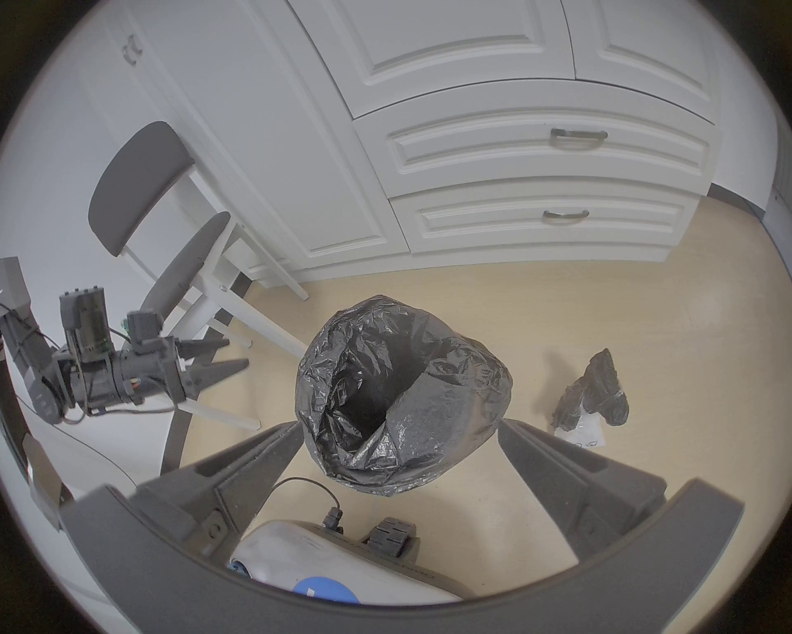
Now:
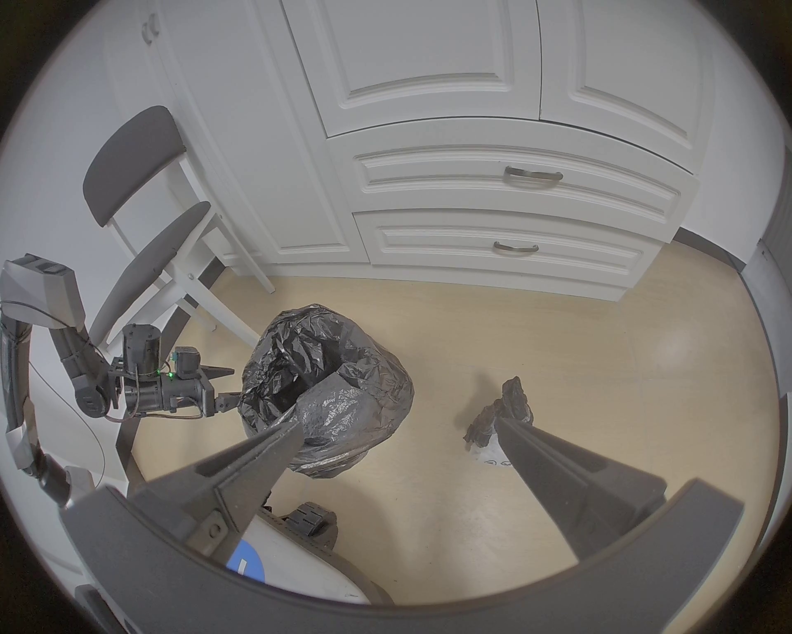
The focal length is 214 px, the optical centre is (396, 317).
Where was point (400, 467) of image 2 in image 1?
[480, 465]
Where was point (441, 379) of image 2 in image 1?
[510, 364]
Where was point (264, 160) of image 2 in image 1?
[283, 157]
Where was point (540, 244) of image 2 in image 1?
[590, 208]
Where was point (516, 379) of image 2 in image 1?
[606, 351]
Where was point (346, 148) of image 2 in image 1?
[377, 128]
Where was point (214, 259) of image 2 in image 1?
[240, 274]
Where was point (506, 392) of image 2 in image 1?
[596, 367]
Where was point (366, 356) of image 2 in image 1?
[454, 347]
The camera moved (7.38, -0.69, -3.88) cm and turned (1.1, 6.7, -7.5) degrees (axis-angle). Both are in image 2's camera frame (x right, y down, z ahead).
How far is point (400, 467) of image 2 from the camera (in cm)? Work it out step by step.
In image 1: (480, 465)
Lens distortion: too large to triangulate
Depth by eye ≈ 39.1 cm
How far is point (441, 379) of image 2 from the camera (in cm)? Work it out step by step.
In image 1: (510, 364)
Lens distortion: too large to triangulate
Depth by eye ≈ 48.8 cm
